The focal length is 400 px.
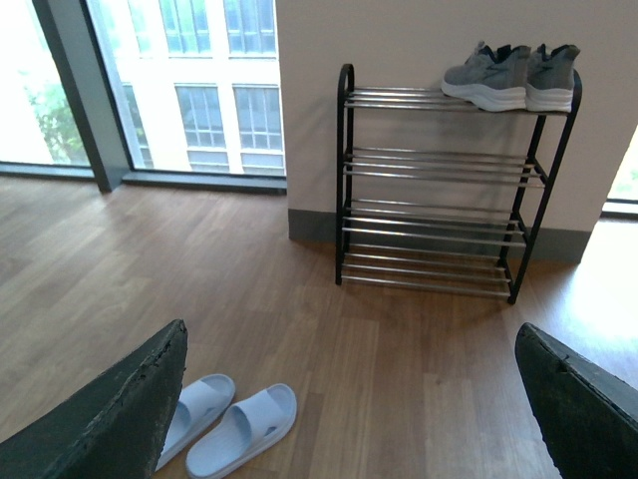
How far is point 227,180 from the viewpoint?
1.666m

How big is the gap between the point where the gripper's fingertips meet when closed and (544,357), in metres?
0.044

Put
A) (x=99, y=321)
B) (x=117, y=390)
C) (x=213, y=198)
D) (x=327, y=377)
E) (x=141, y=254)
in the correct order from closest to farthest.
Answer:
1. (x=117, y=390)
2. (x=327, y=377)
3. (x=99, y=321)
4. (x=141, y=254)
5. (x=213, y=198)

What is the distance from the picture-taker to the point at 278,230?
4.530 feet

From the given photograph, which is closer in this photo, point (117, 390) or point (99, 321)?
point (117, 390)

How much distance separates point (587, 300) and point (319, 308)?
729 mm

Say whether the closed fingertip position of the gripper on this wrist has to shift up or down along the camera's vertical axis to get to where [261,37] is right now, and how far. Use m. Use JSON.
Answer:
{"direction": "up", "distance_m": 0.761}

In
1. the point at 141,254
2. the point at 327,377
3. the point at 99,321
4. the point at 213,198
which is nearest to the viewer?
the point at 327,377

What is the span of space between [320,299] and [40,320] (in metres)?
0.754

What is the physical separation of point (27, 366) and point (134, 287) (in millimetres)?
319

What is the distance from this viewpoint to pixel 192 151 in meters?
1.702

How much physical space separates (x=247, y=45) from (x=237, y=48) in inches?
1.61

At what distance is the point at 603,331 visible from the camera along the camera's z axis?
974 mm

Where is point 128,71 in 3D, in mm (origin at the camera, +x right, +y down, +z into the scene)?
(-761, -688, 1566)

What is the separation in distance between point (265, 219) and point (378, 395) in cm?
80.3

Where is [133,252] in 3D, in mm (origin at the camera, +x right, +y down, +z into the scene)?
(-619, 29, 1314)

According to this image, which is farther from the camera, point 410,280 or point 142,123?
point 142,123

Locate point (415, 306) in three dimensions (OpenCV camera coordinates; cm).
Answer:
(25.4, 16.6, 105.1)

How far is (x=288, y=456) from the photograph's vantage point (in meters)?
0.720

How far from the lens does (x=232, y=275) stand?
1.171 metres

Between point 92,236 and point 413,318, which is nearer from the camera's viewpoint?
point 413,318

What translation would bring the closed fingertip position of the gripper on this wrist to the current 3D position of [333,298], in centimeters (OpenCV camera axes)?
(3.0, 12.6, 97.9)

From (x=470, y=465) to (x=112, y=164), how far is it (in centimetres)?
164.3

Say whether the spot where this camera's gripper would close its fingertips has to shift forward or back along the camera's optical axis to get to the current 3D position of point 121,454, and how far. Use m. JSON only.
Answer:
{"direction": "back", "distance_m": 0.029}

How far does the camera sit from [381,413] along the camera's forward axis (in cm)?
78.8

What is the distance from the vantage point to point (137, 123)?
1678 mm

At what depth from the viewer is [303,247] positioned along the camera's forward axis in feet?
4.197
